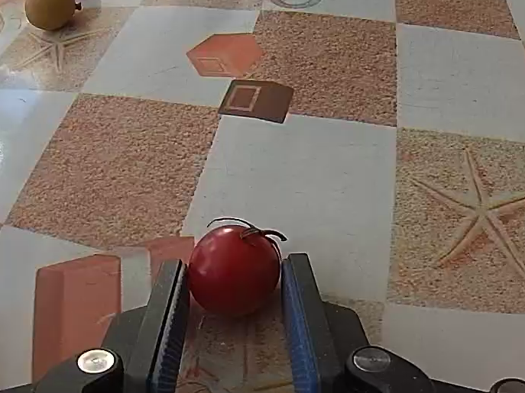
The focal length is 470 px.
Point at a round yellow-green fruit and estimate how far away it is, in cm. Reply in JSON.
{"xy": [50, 6], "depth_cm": 21.5}
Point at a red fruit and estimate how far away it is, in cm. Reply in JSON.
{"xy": [237, 261], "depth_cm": 11.2}
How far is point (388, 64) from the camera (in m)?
0.183
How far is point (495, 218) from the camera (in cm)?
13.2
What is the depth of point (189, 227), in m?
0.144
